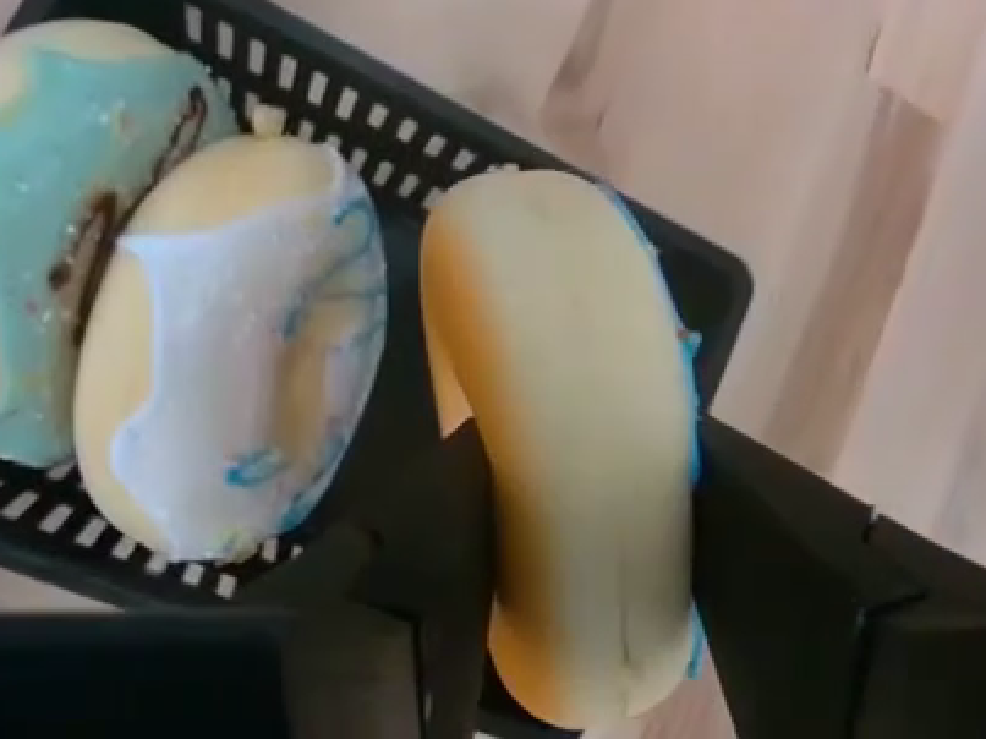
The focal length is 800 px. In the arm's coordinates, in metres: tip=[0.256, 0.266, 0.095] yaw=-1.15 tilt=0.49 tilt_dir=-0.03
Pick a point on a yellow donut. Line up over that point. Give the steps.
Yellow donut: pixel (566, 434)
Where the gripper would land: (594, 445)
Gap right in the picture ≈ -0.010 m
Gap up in the picture ≈ 0.004 m
Picture right, in the arm's axes = (cos(yaw), sin(yaw)) = (cos(-1.15), sin(-1.15)) = (0.408, -0.913)
Picture up, in the arm's axes = (-sin(yaw), cos(yaw)) = (0.913, 0.408)
Move = gap right × picture right + gap up × picture up = -0.010 × (0.408, -0.913) + 0.004 × (0.913, 0.408) = (0.000, 0.011) m
Target = tip + move = (0.256, 0.266) + (0.000, 0.011) = (0.256, 0.277) m
Length of the move = √(0.000² + 0.011²) = 0.011 m
Lined up before moving (within 0.02 m)? 0.011 < 0.02, so yes
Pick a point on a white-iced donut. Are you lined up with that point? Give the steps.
White-iced donut: pixel (236, 387)
Where the gripper would land: (594, 445)
Gap right in the picture ≈ -0.051 m
Gap up in the picture ≈ 0.008 m
Picture right, in the arm's axes = (cos(yaw), sin(yaw)) = (cos(-1.15), sin(-1.15)) = (0.408, -0.913)
Picture up, in the arm's axes = (-sin(yaw), cos(yaw)) = (0.913, 0.408)
Move = gap right × picture right + gap up × picture up = -0.051 × (0.408, -0.913) + 0.008 × (0.913, 0.408) = (-0.014, 0.050) m
Target = tip + move = (0.256, 0.266) + (-0.014, 0.050) = (0.242, 0.316) m
Length of the move = √((-0.014)² + 0.050²) = 0.052 m
Lined up (within 0.02 m)? 0.052 ≥ 0.02, so no
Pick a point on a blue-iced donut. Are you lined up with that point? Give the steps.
Blue-iced donut: pixel (3, 226)
Where the gripper would land: (594, 445)
Gap right in the picture ≈ -0.082 m
Gap up in the picture ≈ 0.031 m
Picture right, in the arm's axes = (cos(yaw), sin(yaw)) = (cos(-1.15), sin(-1.15)) = (0.408, -0.913)
Picture up, in the arm's axes = (-sin(yaw), cos(yaw)) = (0.913, 0.408)
Move = gap right × picture right + gap up × picture up = -0.082 × (0.408, -0.913) + 0.031 × (0.913, 0.408) = (-0.005, 0.088) m
Target = tip + move = (0.256, 0.266) + (-0.005, 0.088) = (0.251, 0.354) m
Length of the move = √((-0.005)² + 0.088²) = 0.088 m
Lined up (within 0.02 m)? 0.088 ≥ 0.02, so no
